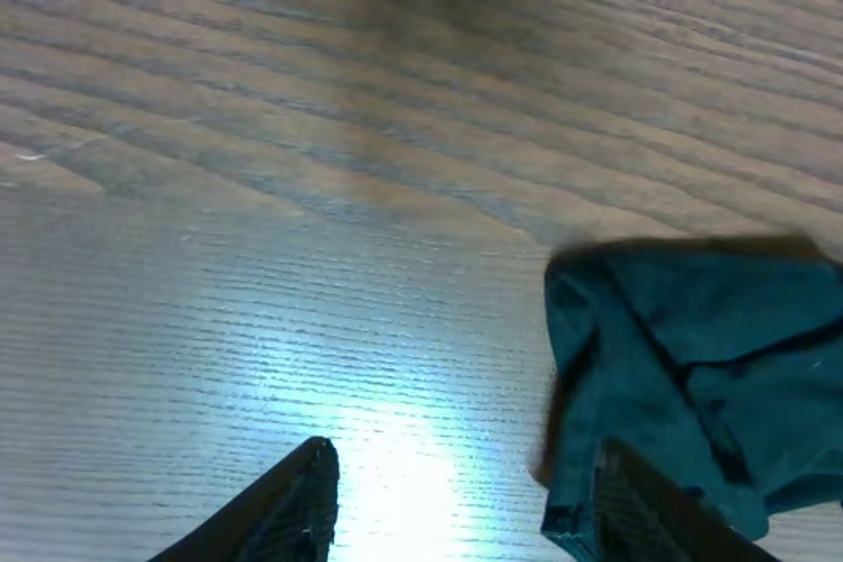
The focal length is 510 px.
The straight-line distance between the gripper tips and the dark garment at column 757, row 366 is 19.9 cm.
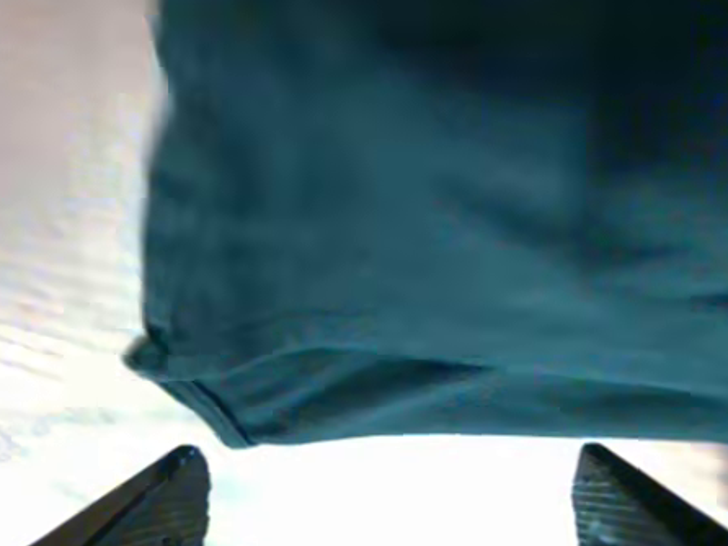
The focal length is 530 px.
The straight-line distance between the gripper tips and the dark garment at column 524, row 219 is 6.7 cm.
